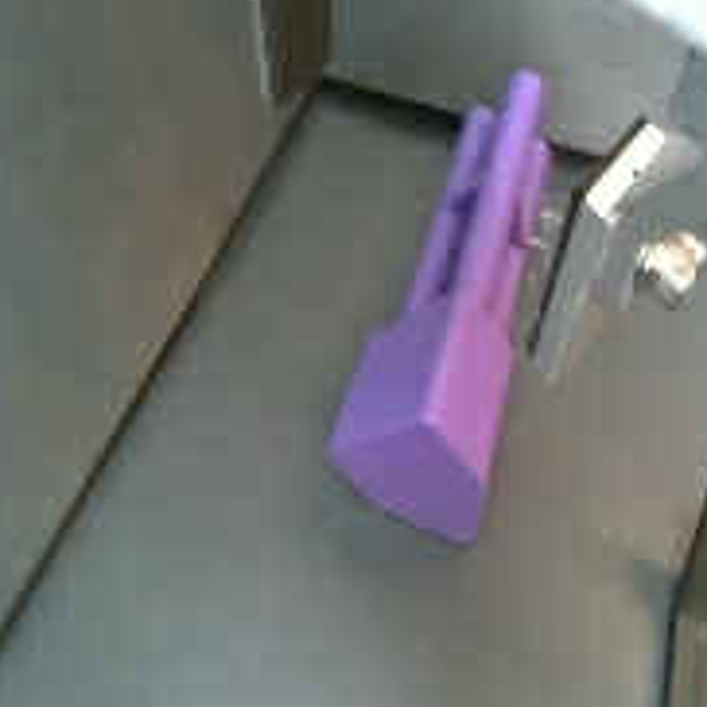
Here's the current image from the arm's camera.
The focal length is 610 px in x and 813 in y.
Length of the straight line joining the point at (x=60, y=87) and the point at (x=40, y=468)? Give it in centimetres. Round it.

11 cm

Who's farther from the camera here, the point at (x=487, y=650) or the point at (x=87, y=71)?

the point at (x=87, y=71)

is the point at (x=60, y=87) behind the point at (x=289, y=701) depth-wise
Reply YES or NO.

YES

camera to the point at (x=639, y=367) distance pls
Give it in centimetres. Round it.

24 cm

